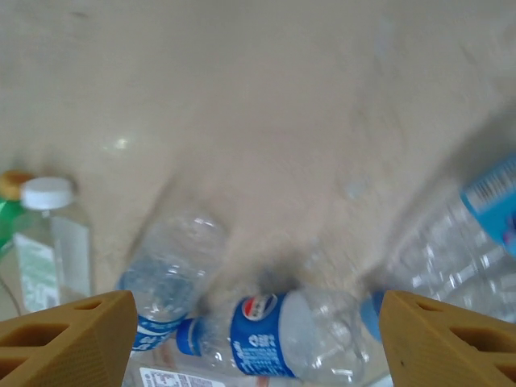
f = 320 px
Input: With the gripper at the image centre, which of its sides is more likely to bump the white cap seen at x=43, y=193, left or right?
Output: left
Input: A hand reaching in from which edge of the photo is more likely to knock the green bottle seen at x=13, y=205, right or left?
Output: left
